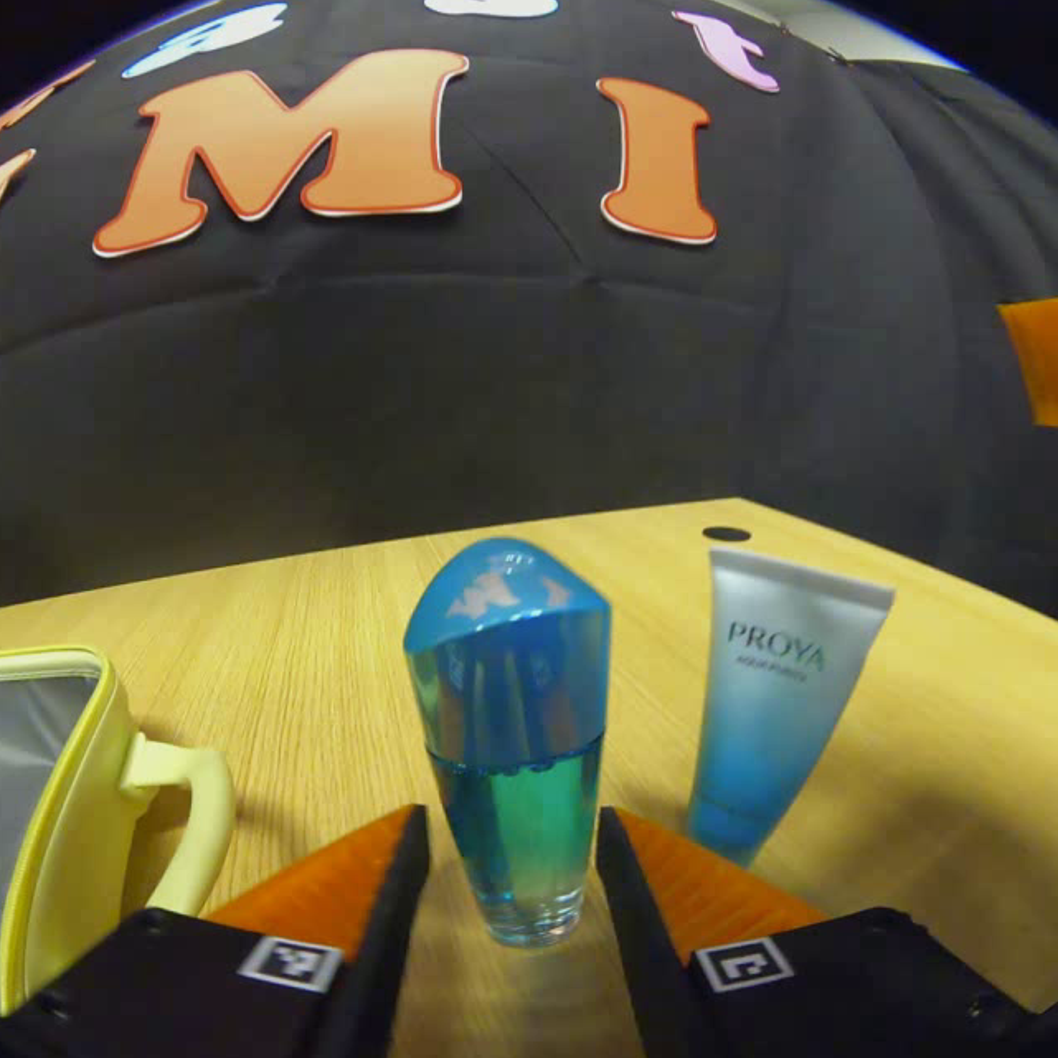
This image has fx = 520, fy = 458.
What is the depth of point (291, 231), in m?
0.34
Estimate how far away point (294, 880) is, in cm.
9.3
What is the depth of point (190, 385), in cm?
38.6
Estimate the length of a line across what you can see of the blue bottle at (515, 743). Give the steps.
Physical size ≈ 3.6 cm
Edge pixels: (427, 740), (602, 747)
Size in pixels = sqrt((602 - 427)^2 + (747 - 740)^2) = 175 px
